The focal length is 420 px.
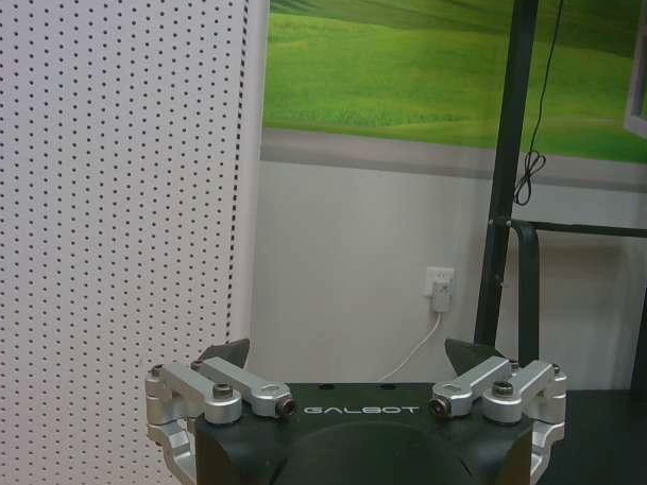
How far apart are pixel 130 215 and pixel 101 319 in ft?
0.485

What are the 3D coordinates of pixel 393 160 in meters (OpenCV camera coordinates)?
(0.190, -0.220, 1.131)

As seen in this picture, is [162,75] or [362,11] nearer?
[162,75]

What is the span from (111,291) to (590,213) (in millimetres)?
1272

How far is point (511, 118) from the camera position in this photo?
1.019 metres

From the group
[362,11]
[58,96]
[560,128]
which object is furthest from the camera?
[560,128]

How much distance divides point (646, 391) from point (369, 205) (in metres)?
0.968

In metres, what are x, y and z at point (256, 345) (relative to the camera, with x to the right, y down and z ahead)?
(-0.182, 0.282, 1.136)

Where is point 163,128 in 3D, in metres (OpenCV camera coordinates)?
(-0.211, -0.150, 0.553)

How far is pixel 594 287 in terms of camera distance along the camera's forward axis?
4.101 ft

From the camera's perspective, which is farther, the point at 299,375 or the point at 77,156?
the point at 299,375

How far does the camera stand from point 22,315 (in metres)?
0.549

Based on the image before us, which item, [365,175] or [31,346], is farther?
[365,175]

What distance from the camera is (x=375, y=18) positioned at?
1.087 meters

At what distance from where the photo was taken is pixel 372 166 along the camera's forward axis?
112.5 cm

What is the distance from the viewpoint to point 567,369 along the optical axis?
126.9cm

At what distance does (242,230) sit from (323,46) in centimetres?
69.9

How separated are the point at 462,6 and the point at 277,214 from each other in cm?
74.1

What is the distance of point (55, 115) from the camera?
0.532 m

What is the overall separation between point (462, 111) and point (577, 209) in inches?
17.95

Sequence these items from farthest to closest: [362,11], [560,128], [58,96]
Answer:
[560,128] → [362,11] → [58,96]

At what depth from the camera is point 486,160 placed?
3.824ft

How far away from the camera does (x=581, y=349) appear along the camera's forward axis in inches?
49.91
